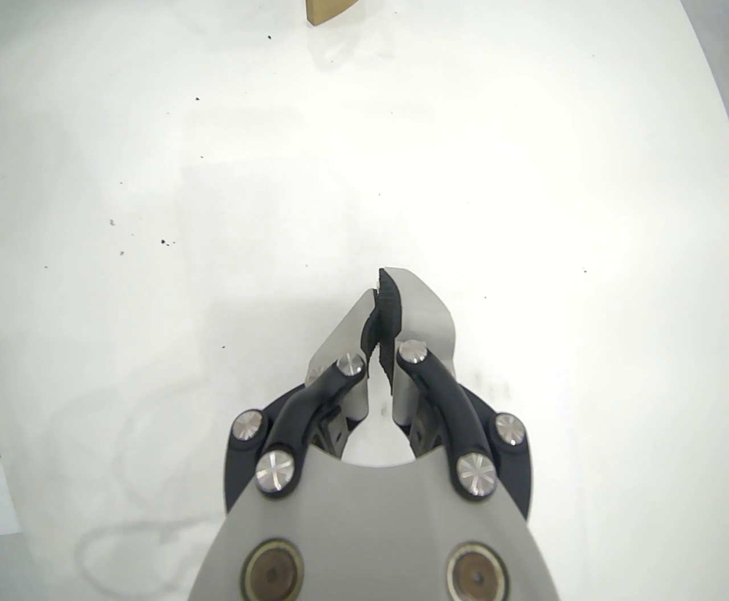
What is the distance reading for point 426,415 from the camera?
7.8 centimetres

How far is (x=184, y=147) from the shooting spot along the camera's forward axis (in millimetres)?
147

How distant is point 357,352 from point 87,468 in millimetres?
167

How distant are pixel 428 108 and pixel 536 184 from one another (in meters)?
0.08

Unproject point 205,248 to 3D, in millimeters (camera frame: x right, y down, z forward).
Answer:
(-85, -20, 142)

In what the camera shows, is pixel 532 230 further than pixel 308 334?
Yes

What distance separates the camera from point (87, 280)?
0.14 m

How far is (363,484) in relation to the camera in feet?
0.18

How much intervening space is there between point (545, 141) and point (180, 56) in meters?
0.24

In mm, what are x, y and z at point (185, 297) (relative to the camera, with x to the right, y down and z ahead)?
(-94, 6, 139)

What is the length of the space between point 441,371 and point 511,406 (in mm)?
104

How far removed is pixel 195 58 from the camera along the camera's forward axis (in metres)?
0.15

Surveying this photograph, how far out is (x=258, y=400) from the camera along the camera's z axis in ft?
0.45

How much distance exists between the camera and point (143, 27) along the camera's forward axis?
0.495ft

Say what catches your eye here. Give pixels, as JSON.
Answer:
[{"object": "padlock", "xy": [326, 8]}]

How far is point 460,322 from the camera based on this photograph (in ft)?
0.51

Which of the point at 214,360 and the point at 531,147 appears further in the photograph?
the point at 531,147
